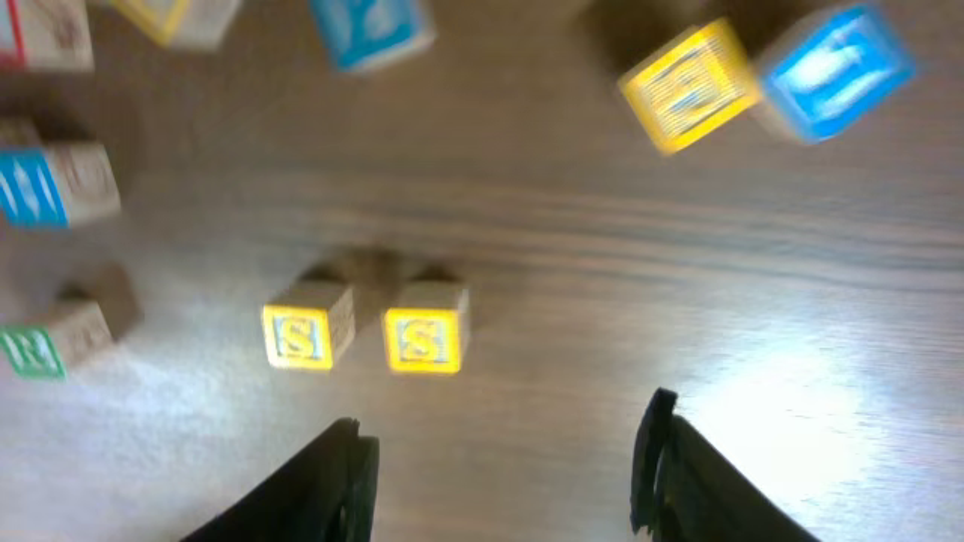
Say the yellow-faced cube at (309, 316) is blown rightward. Does it drift toward the middle or the edge of the image?
Options: the edge | the middle

the middle

If a scanner swept across the photo starting from its right edge, which would it reach first, the yellow cube at (690, 88) or the yellow-faced cube at (309, 316)?
Options: the yellow-faced cube | the yellow cube

the yellow cube

If the image were cropped to keep only x >= width / 2, would the yellow cube at (690, 88) be cut out?
Options: no | yes

no

